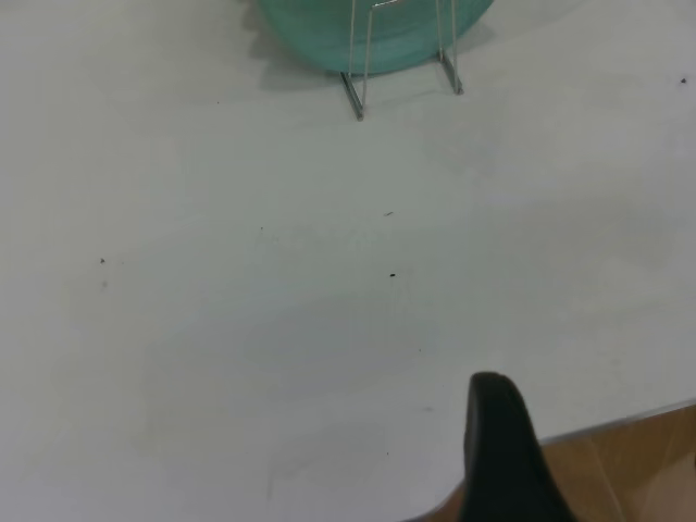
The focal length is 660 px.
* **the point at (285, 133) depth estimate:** 21.1 in.
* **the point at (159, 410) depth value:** 17.2 in.
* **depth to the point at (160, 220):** 19.9 in.
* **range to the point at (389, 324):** 17.9 in.
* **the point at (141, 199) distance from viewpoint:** 20.3 in.
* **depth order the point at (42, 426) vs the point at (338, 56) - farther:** The point at (338, 56).
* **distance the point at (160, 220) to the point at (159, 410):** 5.8 in.
